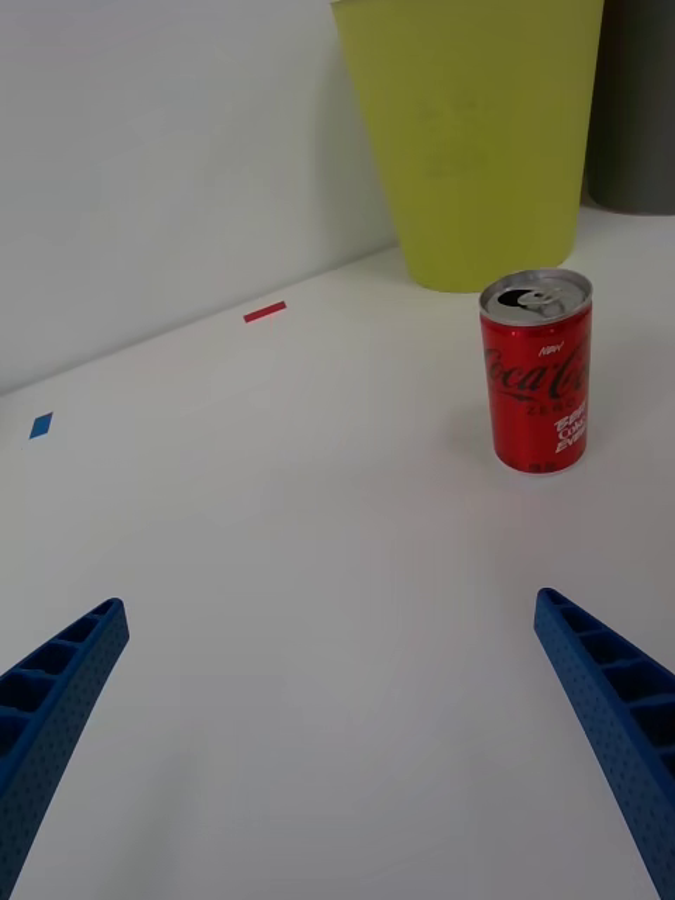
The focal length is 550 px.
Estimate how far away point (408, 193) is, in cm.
45.7
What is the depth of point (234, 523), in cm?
35.3
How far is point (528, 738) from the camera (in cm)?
20.7
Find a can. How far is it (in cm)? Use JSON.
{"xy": [537, 373], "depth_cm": 26.5}
